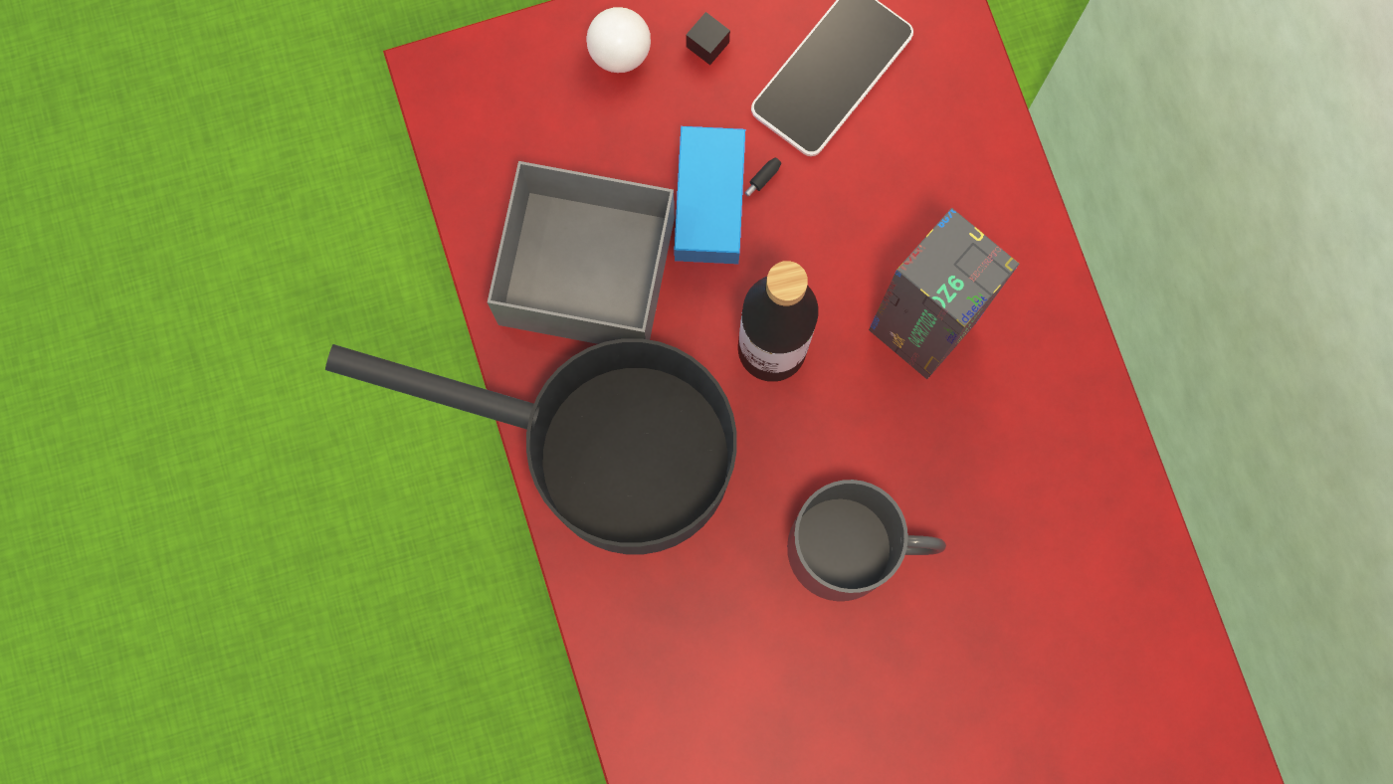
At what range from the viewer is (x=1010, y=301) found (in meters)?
1.463

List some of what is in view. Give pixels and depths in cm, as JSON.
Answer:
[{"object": "bottle", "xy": [777, 323], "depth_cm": 128.4}, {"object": "plug", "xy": [763, 175], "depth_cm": 147.1}]

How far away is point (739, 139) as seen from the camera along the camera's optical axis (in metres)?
1.450

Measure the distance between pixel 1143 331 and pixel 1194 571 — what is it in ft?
2.692

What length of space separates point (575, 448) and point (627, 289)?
0.484ft

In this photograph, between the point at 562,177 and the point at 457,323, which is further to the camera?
the point at 457,323

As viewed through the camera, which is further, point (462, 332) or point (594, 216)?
point (462, 332)

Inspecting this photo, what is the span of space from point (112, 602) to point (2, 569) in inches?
6.36

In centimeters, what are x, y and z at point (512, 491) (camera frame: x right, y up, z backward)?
(-25.6, -13.9, -232.5)

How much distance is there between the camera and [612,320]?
1455mm

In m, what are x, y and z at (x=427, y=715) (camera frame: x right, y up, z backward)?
(-0.365, -0.440, -2.266)

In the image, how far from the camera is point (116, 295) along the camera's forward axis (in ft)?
7.794

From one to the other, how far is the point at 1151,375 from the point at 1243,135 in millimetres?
560

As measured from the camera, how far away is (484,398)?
52.80 inches

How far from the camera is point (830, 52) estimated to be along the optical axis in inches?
58.95

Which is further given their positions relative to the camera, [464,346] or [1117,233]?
[464,346]

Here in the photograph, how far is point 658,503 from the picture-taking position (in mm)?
1424

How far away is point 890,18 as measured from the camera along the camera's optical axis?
4.933 ft
